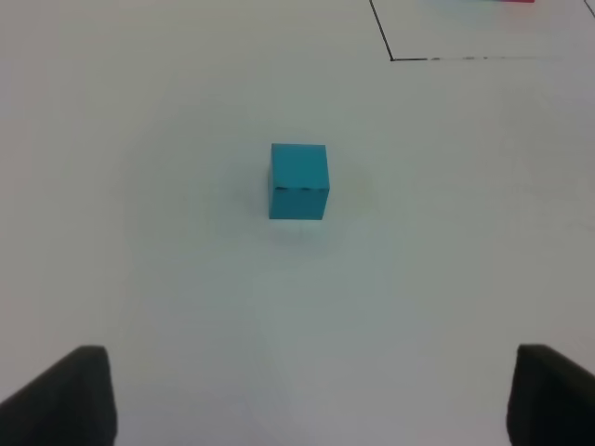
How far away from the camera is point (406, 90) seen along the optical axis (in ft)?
1.628

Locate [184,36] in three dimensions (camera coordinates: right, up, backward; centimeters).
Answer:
(-10.5, 16.9, -50.5)

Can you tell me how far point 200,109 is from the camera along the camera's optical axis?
0.455 meters

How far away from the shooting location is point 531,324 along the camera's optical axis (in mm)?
366

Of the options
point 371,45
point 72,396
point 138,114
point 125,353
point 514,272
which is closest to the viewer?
point 72,396

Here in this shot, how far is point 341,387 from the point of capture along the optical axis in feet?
1.069

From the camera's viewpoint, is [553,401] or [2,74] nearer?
[553,401]

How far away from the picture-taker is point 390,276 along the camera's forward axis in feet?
1.234

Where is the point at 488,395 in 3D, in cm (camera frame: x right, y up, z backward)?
(10.9, -9.9, -33.5)

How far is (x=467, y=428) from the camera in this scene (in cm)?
32.1

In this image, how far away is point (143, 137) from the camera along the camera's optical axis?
0.430 m

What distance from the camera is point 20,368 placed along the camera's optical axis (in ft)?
1.025

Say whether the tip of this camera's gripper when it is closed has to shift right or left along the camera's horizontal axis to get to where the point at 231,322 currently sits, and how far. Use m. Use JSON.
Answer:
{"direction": "left", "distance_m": 0.046}

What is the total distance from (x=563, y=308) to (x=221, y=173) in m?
0.254

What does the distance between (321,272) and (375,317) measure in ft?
0.150

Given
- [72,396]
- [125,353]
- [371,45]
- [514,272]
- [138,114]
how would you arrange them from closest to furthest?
[72,396], [125,353], [514,272], [138,114], [371,45]

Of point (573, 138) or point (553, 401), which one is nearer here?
point (553, 401)

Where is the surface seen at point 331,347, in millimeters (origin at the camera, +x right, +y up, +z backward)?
(17, -73, -340)

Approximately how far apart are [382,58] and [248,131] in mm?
158

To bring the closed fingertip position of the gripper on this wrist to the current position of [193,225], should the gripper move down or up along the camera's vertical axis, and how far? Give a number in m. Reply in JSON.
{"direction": "up", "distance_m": 0.031}

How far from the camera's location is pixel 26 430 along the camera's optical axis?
87mm

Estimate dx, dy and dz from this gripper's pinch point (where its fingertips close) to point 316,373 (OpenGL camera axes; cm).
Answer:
(0.5, -5.5, -20.6)

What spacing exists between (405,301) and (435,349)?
0.118ft

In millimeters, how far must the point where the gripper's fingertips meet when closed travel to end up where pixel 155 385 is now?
220

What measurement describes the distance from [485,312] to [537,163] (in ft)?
0.512

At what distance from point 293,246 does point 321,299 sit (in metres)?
0.044
